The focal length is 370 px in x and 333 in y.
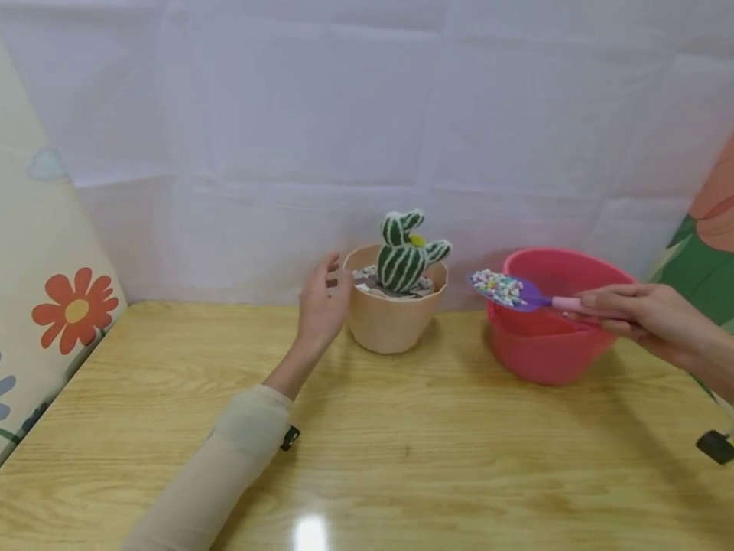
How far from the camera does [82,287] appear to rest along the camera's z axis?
1.880ft

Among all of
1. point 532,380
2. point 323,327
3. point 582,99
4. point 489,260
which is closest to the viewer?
point 323,327

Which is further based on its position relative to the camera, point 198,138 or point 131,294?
point 131,294

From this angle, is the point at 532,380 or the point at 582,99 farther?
the point at 532,380

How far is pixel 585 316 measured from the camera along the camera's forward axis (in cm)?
47.4

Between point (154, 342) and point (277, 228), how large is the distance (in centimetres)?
29.4

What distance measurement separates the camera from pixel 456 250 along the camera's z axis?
68.4 centimetres

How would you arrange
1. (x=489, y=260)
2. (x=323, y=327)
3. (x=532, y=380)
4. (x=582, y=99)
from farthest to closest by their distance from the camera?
(x=489, y=260), (x=532, y=380), (x=582, y=99), (x=323, y=327)

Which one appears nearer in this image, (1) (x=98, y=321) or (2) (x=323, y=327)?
(2) (x=323, y=327)

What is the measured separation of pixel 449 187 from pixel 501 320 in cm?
25.0

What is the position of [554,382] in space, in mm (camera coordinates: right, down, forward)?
(306, 192, 610)

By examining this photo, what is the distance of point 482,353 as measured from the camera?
2.179ft

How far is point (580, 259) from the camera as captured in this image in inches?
23.79

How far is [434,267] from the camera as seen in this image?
2.169ft

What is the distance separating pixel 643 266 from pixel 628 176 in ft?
0.76

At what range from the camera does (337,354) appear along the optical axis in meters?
0.63

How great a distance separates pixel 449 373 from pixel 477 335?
12.4 cm

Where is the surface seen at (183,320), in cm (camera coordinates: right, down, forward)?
(-32.7, 8.9, 66.5)

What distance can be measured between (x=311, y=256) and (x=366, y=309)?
16.3cm

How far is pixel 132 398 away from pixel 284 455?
0.25 meters

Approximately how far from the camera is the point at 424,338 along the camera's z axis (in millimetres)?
682

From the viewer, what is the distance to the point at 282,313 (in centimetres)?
69.2

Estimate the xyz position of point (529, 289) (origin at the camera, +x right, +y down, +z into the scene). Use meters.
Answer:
(0.223, 0.021, 0.512)
